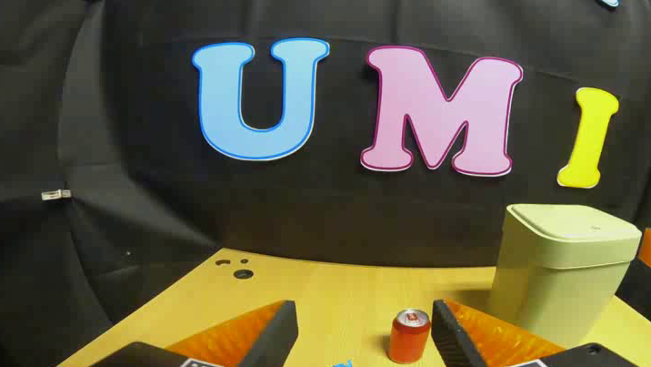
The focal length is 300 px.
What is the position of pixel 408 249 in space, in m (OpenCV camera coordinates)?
(0.212, 0.199, 0.734)

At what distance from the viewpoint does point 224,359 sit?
0.09 m

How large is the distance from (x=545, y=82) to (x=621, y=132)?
32.7 cm

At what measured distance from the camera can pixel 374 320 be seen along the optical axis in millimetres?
551

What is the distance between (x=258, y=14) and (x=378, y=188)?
579mm

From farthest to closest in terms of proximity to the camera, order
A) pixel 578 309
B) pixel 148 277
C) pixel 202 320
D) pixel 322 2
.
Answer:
pixel 148 277, pixel 322 2, pixel 202 320, pixel 578 309

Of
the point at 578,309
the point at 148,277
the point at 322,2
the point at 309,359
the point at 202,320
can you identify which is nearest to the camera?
the point at 578,309

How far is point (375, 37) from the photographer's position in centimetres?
59.1

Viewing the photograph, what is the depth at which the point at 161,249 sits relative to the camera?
79.2 cm

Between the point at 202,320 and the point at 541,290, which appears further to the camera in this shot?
the point at 202,320

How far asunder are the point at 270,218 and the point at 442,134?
0.49 m

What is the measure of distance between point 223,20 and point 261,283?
0.77 meters

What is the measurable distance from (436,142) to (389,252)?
34.8 centimetres

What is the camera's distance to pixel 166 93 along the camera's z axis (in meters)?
0.68

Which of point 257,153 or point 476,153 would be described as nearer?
point 476,153

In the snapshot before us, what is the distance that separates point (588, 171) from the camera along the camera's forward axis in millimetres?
554

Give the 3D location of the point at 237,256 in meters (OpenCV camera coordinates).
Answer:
(-0.275, 0.251, 0.854)

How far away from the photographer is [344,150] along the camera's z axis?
0.67 m

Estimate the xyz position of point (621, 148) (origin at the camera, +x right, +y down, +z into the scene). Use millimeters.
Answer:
(833, -105, 509)

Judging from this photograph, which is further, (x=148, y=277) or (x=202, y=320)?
(x=148, y=277)

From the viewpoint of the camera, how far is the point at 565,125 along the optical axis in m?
0.55

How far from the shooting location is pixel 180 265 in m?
0.82

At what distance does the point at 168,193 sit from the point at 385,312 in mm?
663
